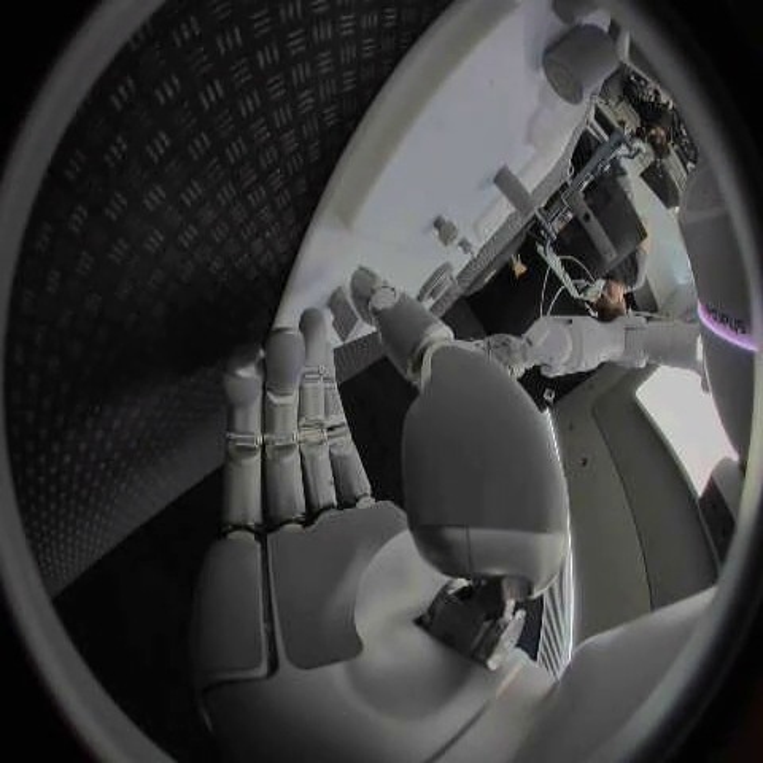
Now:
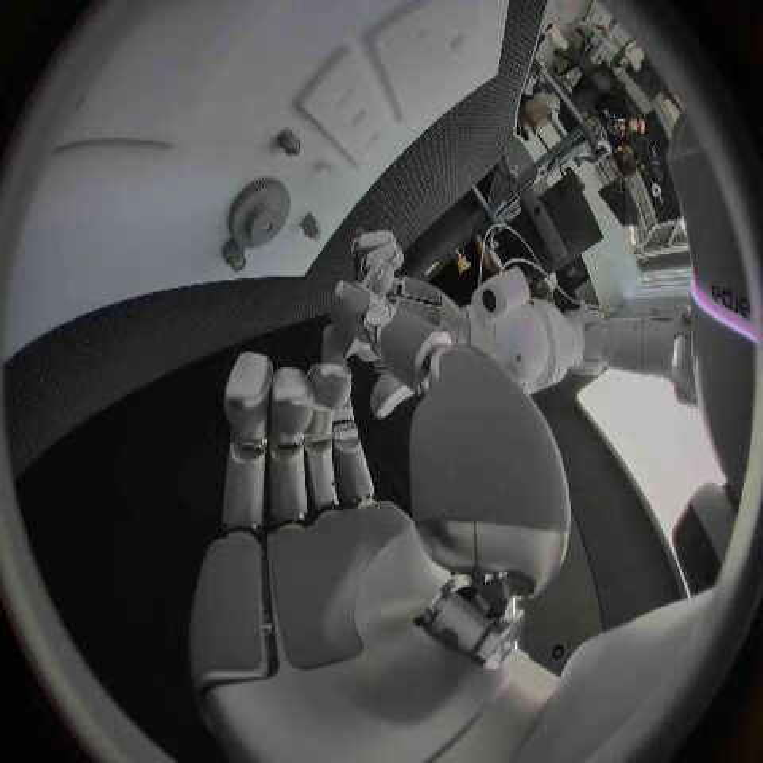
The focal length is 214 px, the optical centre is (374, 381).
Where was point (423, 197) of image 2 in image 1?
[503, 238]
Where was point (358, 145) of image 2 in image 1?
[487, 233]
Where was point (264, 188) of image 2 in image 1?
[447, 270]
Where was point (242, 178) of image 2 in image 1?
[437, 264]
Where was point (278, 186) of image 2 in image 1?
[451, 267]
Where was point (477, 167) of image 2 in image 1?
[539, 203]
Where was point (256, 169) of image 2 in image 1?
[444, 258]
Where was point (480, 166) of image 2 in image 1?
[542, 201]
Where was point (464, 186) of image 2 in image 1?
[529, 217]
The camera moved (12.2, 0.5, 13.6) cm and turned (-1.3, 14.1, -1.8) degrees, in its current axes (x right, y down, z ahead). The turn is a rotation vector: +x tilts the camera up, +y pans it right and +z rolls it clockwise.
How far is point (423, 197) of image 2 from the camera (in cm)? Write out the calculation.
Same point in image 1: (503, 238)
Lens distortion: too large to triangulate
Depth ~ 38.0 cm
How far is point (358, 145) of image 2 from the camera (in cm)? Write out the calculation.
Same point in image 1: (487, 233)
Lens distortion: too large to triangulate
Depth ~ 16.2 cm
